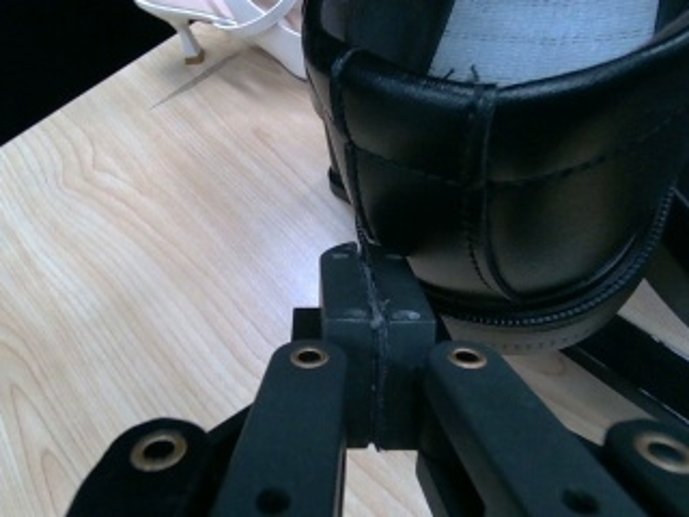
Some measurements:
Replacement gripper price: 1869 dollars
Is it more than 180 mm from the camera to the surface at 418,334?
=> No.
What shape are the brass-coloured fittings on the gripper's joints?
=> They are round rings with a hole in the middle.
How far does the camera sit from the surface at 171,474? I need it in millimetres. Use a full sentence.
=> Measured from the camera, the surface at 171,474 is 53 mm away.
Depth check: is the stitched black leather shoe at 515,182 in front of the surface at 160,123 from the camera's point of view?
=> Yes.
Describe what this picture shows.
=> A black robotic gripper is touching or nearly touching a black shoe on a light wood-grain table, with a white heeled shoe in the background.
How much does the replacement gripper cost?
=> The replacement gripper costs 1869 dollars.
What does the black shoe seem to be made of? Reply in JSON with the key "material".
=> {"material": "leather or imitation leather"}
